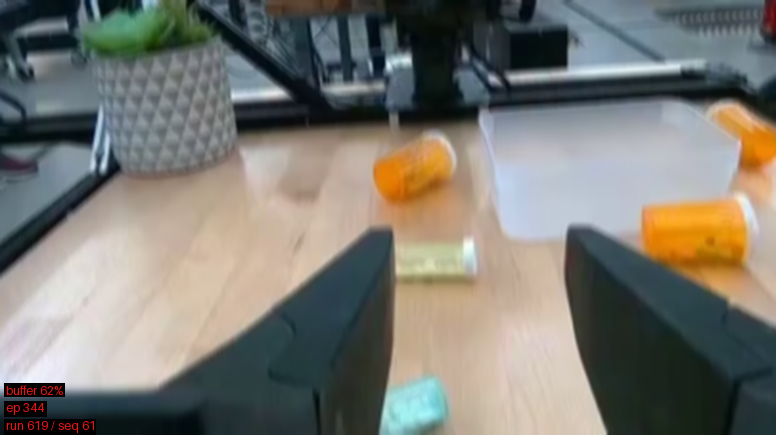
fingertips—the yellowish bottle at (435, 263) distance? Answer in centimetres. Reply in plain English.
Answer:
About 32.1 centimetres straight-line.
